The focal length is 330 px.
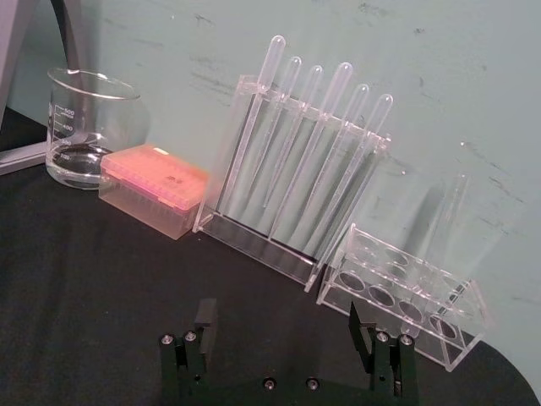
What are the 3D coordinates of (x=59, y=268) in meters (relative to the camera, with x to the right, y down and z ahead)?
(-0.179, 0.056, 0.283)

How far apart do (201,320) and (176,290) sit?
0.575 ft

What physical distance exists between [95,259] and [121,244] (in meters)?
0.033

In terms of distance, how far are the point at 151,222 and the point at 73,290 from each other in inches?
4.73

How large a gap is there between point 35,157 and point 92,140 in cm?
8.7

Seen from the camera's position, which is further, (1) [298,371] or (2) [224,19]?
(2) [224,19]

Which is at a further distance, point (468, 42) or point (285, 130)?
point (285, 130)

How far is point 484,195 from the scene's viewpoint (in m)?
0.354

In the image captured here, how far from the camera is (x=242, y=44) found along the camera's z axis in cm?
37.3

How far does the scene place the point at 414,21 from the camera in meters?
0.317

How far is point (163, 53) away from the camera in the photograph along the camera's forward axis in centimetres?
40.5

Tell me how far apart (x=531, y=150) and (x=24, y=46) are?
2.089 feet

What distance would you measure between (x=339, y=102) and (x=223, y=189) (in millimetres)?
176

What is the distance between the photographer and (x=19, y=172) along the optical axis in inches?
14.77

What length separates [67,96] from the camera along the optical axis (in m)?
0.337

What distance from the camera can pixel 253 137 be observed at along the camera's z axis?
0.401m

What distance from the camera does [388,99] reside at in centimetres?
34.7

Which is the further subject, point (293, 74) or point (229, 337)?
point (293, 74)

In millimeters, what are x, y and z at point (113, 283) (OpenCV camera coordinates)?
(-136, 71, 290)

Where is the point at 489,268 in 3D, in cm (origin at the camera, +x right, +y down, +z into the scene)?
(25.5, 7.6, 38.1)

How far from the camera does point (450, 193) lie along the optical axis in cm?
36.4
